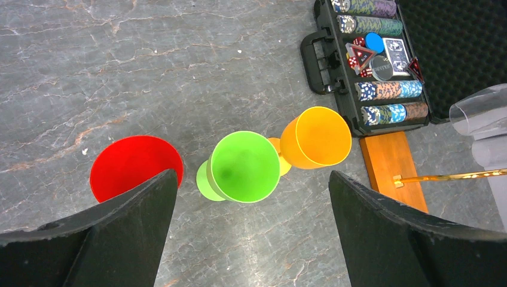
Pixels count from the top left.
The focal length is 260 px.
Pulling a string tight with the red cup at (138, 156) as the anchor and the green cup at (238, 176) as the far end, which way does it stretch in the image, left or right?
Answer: right
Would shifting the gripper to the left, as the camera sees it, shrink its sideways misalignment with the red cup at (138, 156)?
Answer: yes
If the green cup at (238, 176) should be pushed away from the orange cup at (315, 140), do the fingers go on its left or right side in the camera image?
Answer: right
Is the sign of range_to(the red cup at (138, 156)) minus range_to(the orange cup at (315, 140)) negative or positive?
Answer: negative
